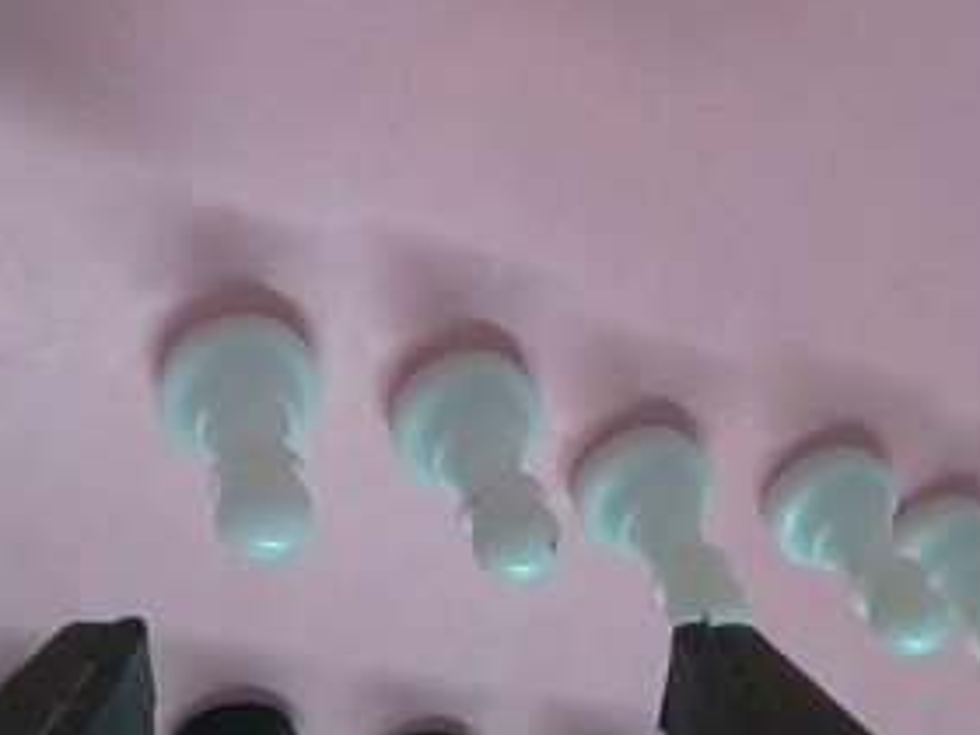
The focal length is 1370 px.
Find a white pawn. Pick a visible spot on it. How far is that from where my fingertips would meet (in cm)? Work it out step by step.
Where the fingertips would meet: pixel (414, 706), depth ≈ 9.5 cm
White pawn: pixel (831, 502), depth ≈ 15.6 cm
Ahead = object depth - fingertip depth = 15.6 - 9.5 = 6.1 cm
Right of the fingertips ≈ 4.8 cm
Down from the fingertips ≈ -0.1 cm
Total distance = √(ahead² + right² + down²) = √(6.1² + 4.8² + (-0.1)²) = 7.8 cm
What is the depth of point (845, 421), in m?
0.157
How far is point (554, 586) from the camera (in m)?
0.160
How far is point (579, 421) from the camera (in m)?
0.148
